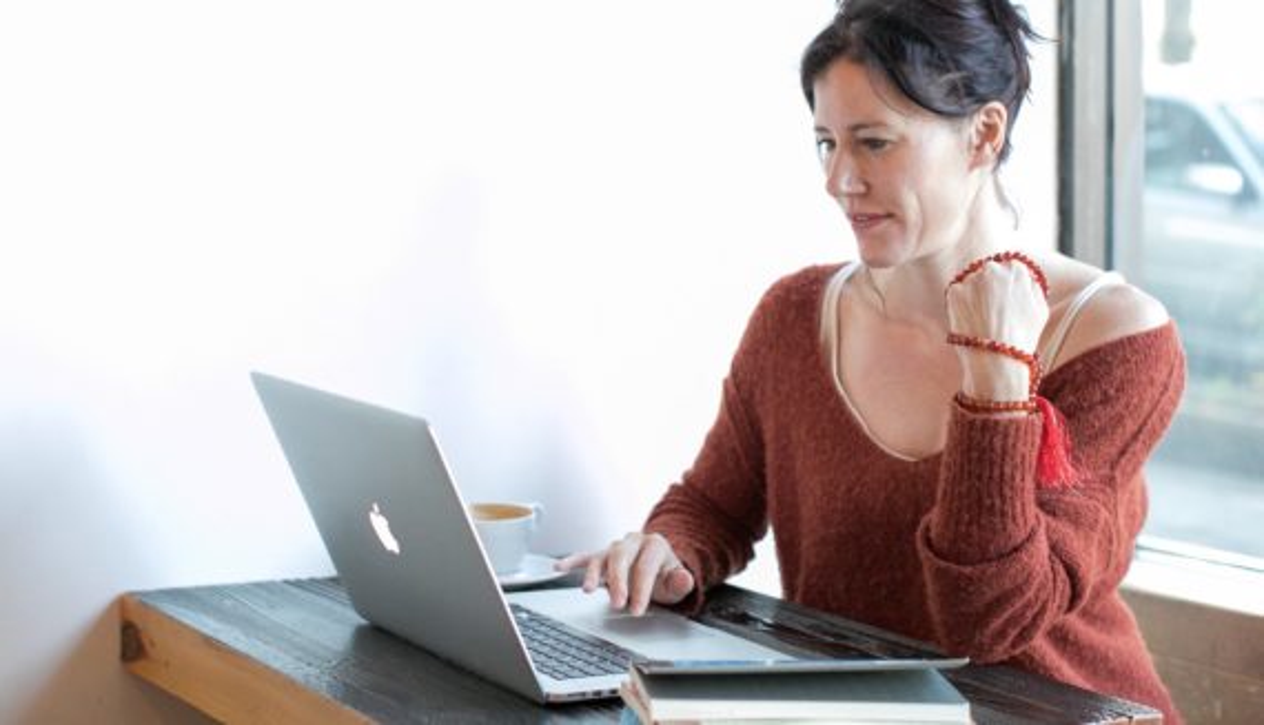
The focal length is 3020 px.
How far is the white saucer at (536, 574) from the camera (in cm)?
260.0
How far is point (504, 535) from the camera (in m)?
2.603
